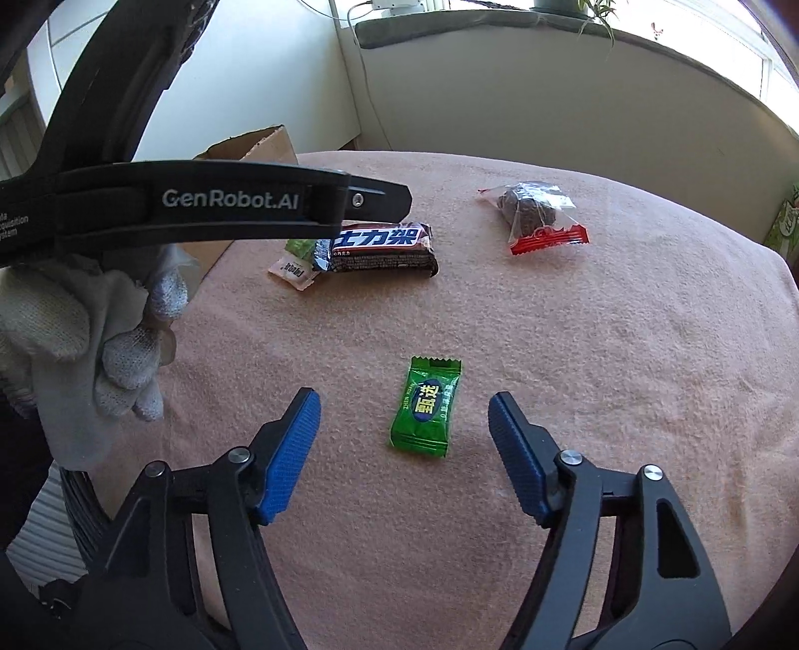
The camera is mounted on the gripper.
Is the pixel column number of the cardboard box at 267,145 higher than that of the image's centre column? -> No.
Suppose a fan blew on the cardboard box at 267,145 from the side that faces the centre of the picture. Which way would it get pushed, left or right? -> Left.
